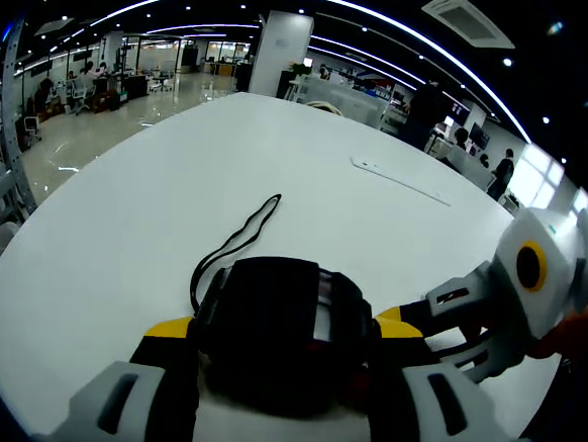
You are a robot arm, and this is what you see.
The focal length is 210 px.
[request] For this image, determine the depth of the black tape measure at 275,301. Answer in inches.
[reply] Roughly 2.9 in.
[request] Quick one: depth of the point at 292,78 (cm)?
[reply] Roughly 295.7 cm.
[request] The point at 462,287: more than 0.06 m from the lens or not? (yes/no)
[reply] Yes.
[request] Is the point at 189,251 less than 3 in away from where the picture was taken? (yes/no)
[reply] No.
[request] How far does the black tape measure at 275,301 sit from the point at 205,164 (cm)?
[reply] Roughly 26.5 cm.
